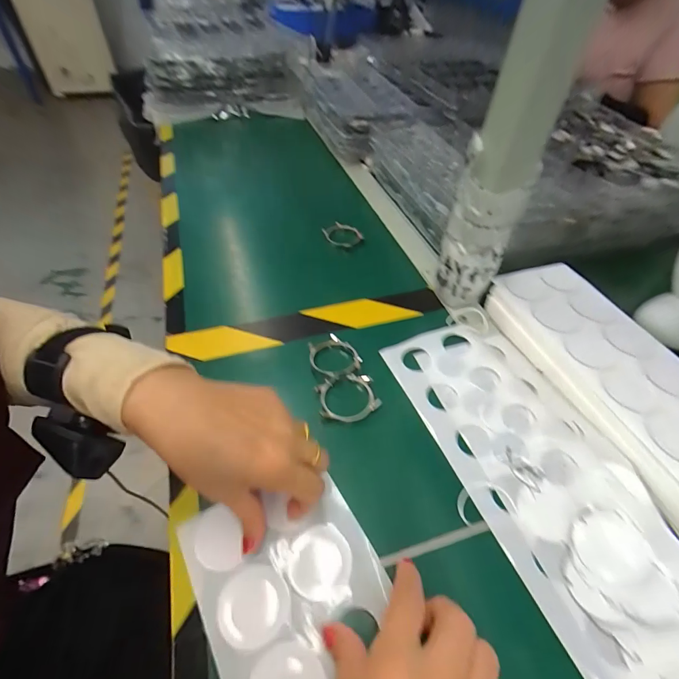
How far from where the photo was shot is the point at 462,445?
308 mm

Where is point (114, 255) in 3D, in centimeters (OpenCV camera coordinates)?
(-106.7, -39.7, 175.3)

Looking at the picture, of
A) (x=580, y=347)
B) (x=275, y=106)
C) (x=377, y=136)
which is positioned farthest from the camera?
(x=275, y=106)

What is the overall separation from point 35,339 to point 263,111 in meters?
0.77

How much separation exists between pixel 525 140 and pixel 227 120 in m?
0.61

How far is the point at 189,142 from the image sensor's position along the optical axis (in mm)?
777

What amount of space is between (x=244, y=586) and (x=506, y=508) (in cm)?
19.3

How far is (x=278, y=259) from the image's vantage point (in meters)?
1.10

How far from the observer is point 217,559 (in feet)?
0.81

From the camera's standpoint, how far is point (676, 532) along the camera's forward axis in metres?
0.26

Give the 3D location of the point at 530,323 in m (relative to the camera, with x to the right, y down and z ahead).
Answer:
(0.193, -0.017, 0.374)

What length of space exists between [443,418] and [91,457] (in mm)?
267

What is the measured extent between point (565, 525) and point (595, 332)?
18.3cm

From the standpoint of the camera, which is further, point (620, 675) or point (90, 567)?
point (90, 567)

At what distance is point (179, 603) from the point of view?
0.23 meters

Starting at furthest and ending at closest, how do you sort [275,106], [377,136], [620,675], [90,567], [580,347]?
[275,106] → [377,136] → [90,567] → [580,347] → [620,675]

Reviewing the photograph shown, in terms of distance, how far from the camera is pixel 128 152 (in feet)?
6.21

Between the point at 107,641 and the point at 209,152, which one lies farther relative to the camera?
the point at 209,152

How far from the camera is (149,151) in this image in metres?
1.13

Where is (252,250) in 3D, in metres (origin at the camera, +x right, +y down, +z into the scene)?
(-0.253, -0.260, 1.072)

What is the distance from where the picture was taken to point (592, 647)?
0.737 ft

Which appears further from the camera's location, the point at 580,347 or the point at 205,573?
the point at 580,347

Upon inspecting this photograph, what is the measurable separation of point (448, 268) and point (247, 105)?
63.6cm
